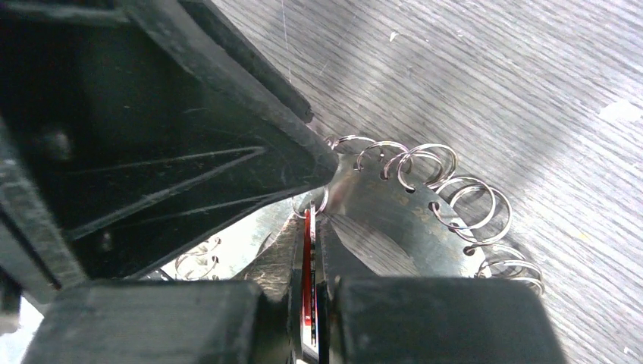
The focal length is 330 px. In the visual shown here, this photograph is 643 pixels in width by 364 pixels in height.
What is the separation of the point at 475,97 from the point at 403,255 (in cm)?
7.2

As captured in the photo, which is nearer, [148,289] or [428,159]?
[148,289]

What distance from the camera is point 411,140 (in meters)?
0.135

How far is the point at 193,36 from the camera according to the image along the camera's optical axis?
0.173ft

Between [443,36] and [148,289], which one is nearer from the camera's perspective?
[148,289]

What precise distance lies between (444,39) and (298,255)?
9.6 cm

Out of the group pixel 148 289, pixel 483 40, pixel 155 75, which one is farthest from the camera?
pixel 483 40

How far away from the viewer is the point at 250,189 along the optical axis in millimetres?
101

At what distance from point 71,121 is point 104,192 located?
1.5cm

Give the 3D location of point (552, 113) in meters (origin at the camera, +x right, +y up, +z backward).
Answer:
(0.085, 0.026, -0.117)

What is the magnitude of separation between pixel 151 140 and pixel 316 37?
0.092 metres

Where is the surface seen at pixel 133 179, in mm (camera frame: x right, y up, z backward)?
(-40, 2, -72)

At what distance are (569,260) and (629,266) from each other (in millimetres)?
19

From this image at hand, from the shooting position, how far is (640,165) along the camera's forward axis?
4.42 inches

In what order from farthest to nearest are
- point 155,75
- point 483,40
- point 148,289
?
point 483,40
point 155,75
point 148,289

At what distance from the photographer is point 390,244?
0.146m

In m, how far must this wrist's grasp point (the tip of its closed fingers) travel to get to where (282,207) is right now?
0.019

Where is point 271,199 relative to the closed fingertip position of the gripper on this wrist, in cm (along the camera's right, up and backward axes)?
(-1.2, 1.4, 4.2)

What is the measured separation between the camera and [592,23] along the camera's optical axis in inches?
4.25

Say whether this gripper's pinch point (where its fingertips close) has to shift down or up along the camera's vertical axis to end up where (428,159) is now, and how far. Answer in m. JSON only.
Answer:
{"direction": "up", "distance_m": 0.029}

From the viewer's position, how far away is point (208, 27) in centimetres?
8.5

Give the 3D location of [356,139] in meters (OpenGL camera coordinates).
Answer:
(0.017, 0.020, -0.142)

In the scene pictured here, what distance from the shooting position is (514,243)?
0.428 ft

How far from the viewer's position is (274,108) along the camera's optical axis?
0.080 m

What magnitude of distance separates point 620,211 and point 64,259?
0.168m

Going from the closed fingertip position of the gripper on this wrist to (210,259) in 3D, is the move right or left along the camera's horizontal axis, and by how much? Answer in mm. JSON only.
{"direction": "left", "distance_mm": 56}

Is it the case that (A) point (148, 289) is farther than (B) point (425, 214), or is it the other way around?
(B) point (425, 214)
